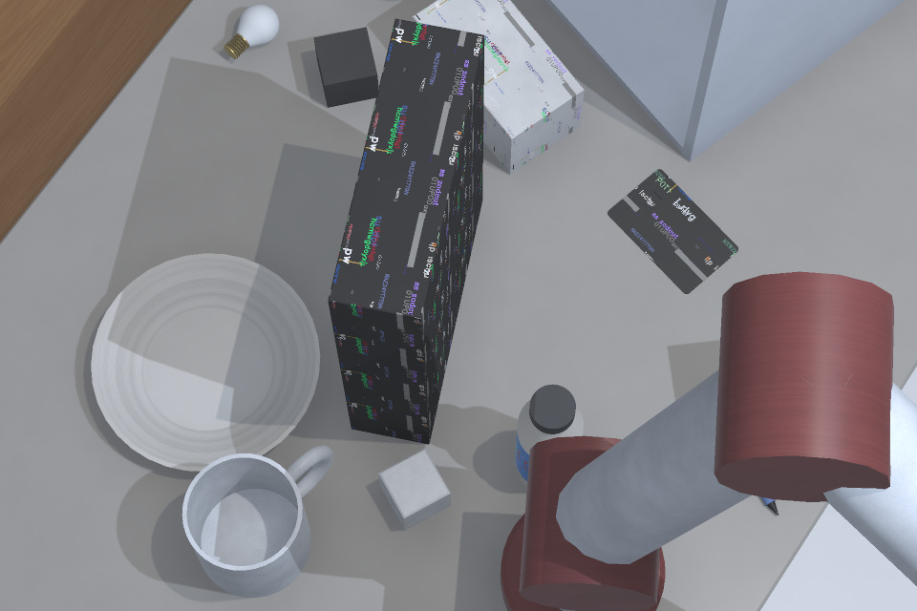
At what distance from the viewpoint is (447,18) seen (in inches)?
64.64

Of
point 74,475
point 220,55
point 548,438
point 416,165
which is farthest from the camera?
point 220,55

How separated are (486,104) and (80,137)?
0.625m

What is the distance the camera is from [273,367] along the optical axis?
1623 mm

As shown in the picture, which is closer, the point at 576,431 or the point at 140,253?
the point at 576,431

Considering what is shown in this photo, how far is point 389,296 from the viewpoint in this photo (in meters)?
1.348

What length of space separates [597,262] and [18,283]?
0.421 meters

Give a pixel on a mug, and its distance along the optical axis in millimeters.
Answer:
[252,520], 1586 millimeters

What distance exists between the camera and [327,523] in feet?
5.215

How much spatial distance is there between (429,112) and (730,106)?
0.323m

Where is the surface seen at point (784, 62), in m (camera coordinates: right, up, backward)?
(0.235, 0.175, -1.633)

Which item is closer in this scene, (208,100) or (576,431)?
(576,431)

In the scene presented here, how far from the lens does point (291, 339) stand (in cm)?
162.0

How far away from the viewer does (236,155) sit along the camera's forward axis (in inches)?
66.19

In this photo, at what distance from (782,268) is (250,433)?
1.321 feet

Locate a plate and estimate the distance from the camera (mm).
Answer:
(204, 361), 1625 mm

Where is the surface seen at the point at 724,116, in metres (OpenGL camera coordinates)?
(0.192, 0.136, -1.642)

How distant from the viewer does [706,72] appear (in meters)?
1.535

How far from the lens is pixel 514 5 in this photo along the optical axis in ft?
5.399
